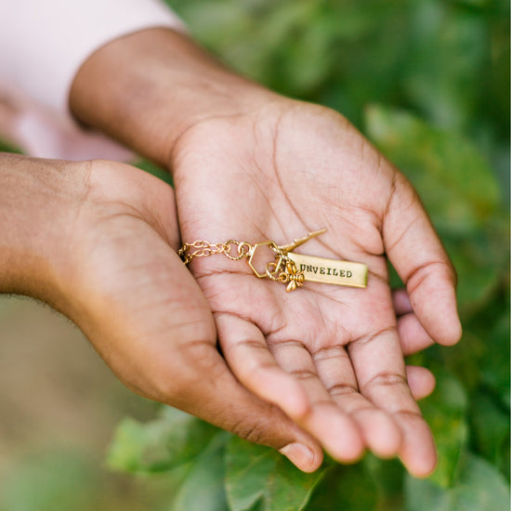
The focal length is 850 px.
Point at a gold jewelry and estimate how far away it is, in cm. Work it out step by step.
Pixel: (282, 262)
Opposite edges: (182, 245), (366, 275)
Size in the image = sqrt((366 - 182)^2 + (275 - 245)^2) = 186 px
Real size ≈ 7.5 cm
Depth = focal length * real size / size in the image = 850 * 7.5 / 186 = 34.3 cm
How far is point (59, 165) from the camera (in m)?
0.320
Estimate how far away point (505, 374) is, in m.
0.338
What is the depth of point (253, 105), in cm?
37.9
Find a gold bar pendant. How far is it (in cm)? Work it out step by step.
Pixel: (330, 270)
Opposite edges: (287, 255), (366, 278)
Size in the image = sqrt((366 - 287)^2 + (278 - 255)^2) = 82 px
Real size ≈ 3.3 cm
Depth = focal length * real size / size in the image = 850 * 3.3 / 82 = 34.2 cm
